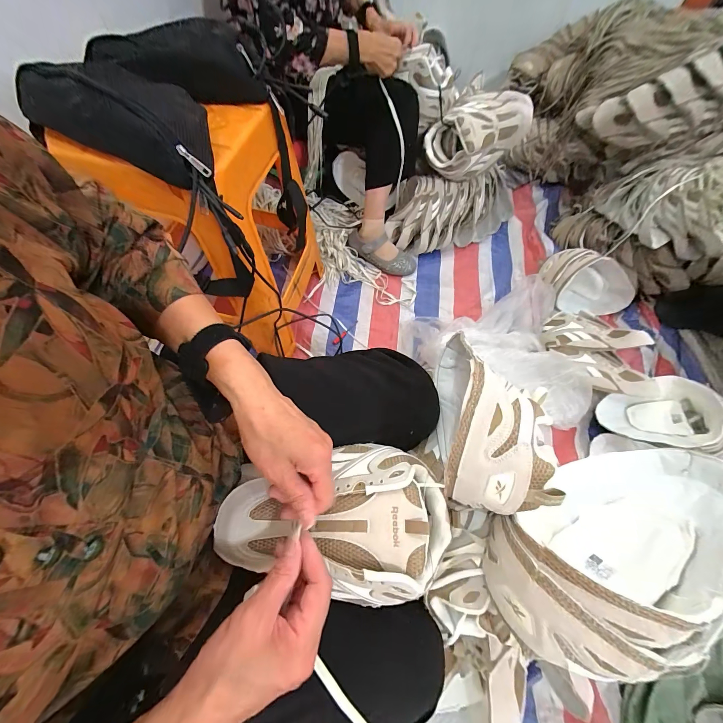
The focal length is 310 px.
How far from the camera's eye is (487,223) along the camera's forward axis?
1.087 meters

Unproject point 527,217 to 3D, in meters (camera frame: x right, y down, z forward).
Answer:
(0.596, -0.516, 1.122)

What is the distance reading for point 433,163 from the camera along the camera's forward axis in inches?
35.44

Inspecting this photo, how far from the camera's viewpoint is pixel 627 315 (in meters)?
0.990

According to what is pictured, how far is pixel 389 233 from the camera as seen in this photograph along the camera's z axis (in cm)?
100.6

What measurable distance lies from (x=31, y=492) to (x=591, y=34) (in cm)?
158.4

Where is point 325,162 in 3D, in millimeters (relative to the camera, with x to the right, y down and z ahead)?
(-119, -667, 1047)

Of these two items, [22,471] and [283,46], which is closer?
[22,471]

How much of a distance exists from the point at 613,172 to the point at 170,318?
1.433 m

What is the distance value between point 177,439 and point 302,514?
5.25 inches

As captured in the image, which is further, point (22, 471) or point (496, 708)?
point (496, 708)

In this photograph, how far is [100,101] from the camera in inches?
15.64

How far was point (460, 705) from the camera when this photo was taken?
1.721ft

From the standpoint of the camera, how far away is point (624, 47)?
2.883ft

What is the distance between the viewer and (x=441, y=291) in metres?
0.978

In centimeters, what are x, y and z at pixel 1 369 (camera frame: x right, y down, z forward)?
(-16.0, 0.3, 13.9)

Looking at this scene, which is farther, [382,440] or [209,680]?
[382,440]

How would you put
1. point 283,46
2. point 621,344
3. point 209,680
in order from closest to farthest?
point 209,680
point 283,46
point 621,344

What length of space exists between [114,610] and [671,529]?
494 millimetres

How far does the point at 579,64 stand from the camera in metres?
0.965

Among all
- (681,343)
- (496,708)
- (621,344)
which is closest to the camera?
(496,708)

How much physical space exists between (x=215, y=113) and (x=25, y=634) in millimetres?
655

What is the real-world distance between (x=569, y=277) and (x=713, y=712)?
3.124 ft
